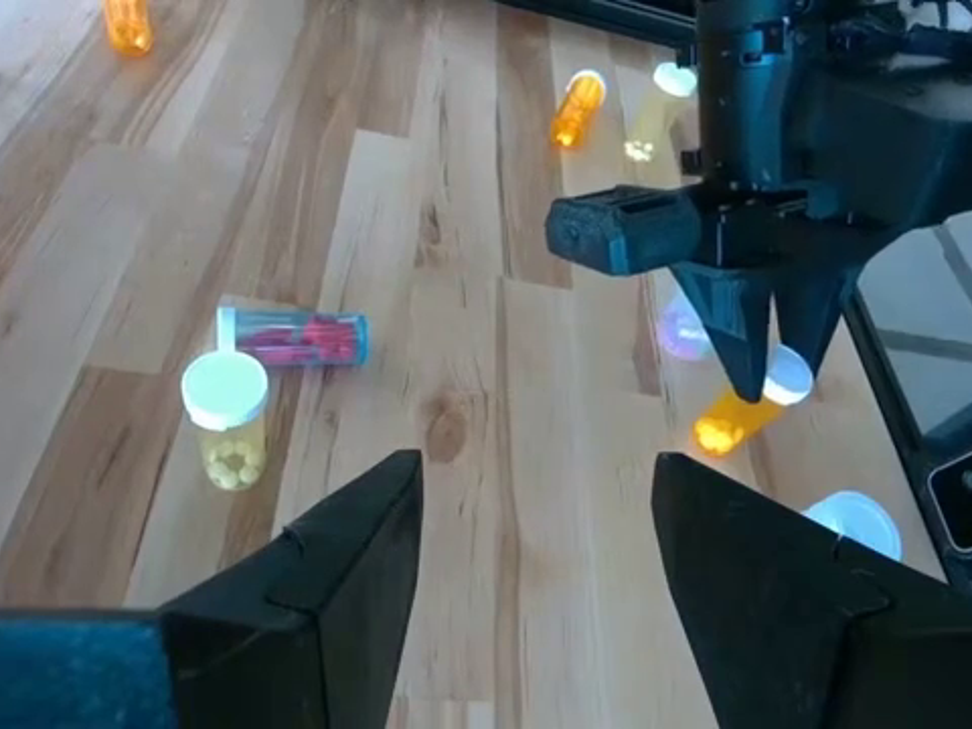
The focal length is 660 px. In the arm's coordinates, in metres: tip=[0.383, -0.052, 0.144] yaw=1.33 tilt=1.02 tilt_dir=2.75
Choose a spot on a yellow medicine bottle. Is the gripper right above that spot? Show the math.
Yellow medicine bottle: pixel (227, 381)
Where the gripper would land: (412, 691)
Offset right in the picture ≈ -0.077 m
Offset up in the picture ≈ 0.076 m
Picture right, in the arm's axes = (cos(yaw), sin(yaw)) = (cos(1.33), sin(1.33)) = (0.238, 0.971)
Picture up, in the arm's axes = (-sin(yaw), cos(yaw)) = (-0.971, 0.238)
Move = offset right × picture right + offset up × picture up = -0.077 × (0.238, 0.971) + 0.076 × (-0.971, 0.238) = (-0.092, -0.057) m
Goal = tip + move = (0.383, -0.052) + (-0.092, -0.057) = (0.291, -0.109) m
Distance to move = √((-0.092)² + (-0.057)²) = 0.108 m
Lined up (within 0.02 m)? 0.108 ≥ 0.02, so no
